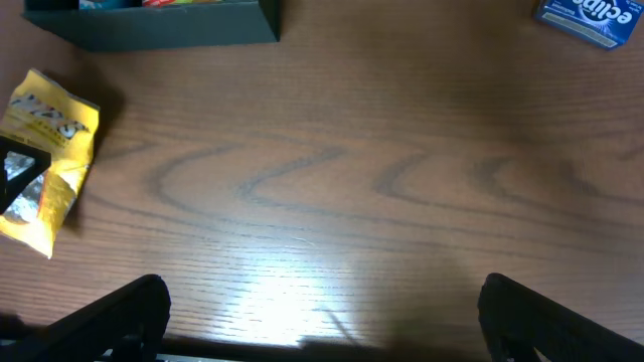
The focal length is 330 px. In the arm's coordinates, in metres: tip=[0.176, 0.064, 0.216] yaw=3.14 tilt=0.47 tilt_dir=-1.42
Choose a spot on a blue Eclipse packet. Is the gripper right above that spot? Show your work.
Blue Eclipse packet: pixel (589, 19)
Going straight down, the gripper lands at: (337, 224)
Gap right in the picture ≈ 0.221 m
Gap up in the picture ≈ 0.184 m
Picture right, in the arm's axes = (cos(yaw), sin(yaw)) = (cos(3.14), sin(3.14)) = (-1.000, 0.002)
Picture up, in the arm's axes = (-sin(yaw), cos(yaw)) = (-0.002, -1.000)
Move = gap right * picture right + gap up * picture up = 0.221 * (-1.000, 0.002) + 0.184 * (-0.002, -1.000) = (-0.221, -0.184) m
Goal = tip + move = (0.176, 0.064) + (-0.221, -0.184) = (-0.045, -0.120) m
Distance to move = sqrt((-0.221)^2 + (-0.184)^2) = 0.288 m
Lined up (within 0.02 m)? 0.288 >= 0.02, so no
